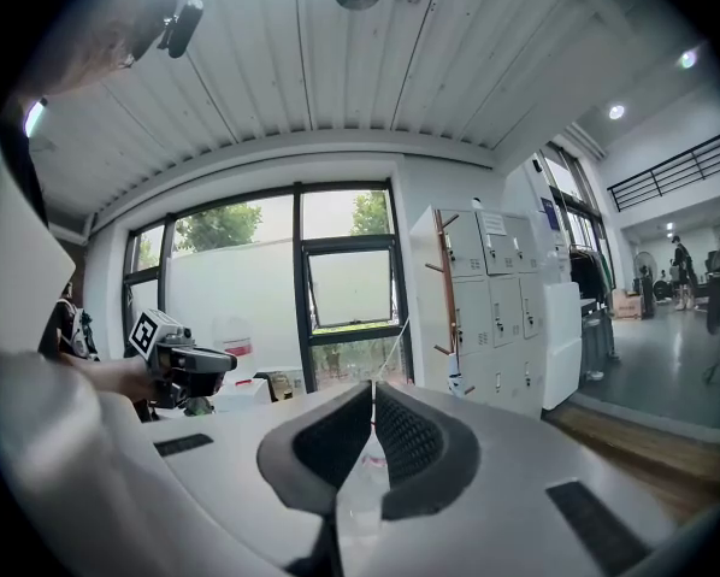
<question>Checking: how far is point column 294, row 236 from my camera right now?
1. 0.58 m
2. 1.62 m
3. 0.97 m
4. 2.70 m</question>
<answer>2. 1.62 m</answer>
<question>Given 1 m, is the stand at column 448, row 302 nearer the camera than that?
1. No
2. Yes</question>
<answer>2. Yes</answer>
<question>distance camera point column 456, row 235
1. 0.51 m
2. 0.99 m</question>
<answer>2. 0.99 m</answer>
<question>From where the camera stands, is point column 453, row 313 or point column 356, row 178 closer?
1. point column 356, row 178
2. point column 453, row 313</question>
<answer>2. point column 453, row 313</answer>
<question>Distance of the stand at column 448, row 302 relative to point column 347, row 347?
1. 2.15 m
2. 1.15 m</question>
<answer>2. 1.15 m</answer>
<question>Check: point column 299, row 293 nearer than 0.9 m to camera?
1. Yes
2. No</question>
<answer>2. No</answer>
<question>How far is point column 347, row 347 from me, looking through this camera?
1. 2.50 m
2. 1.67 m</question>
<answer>2. 1.67 m</answer>
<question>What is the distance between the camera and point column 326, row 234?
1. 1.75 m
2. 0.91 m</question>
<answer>1. 1.75 m</answer>
